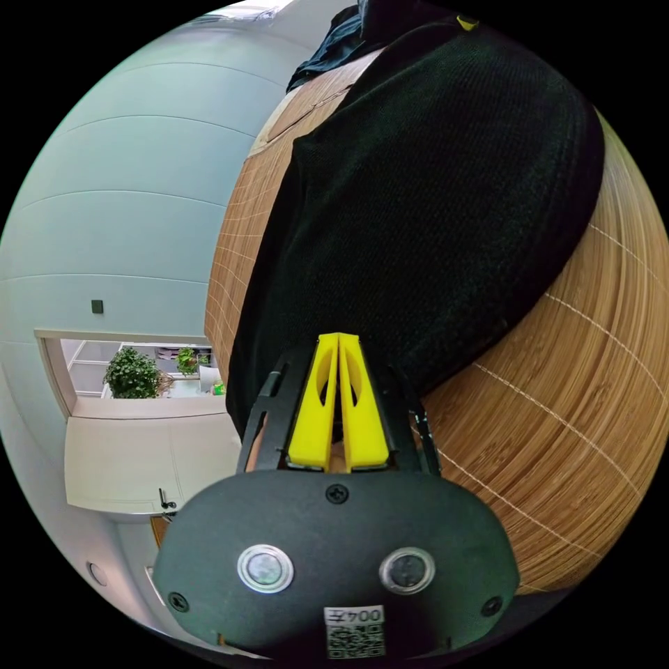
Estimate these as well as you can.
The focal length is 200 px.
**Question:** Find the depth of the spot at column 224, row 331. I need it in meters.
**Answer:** 0.578 meters

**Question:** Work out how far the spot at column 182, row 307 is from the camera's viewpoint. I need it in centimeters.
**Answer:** 123.7 centimeters

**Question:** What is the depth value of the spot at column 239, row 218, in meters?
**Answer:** 0.557 meters

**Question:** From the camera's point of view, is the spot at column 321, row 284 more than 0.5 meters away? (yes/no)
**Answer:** no

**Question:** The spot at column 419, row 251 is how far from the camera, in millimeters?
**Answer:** 130 millimeters

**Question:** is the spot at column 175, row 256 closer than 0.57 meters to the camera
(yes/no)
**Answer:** no

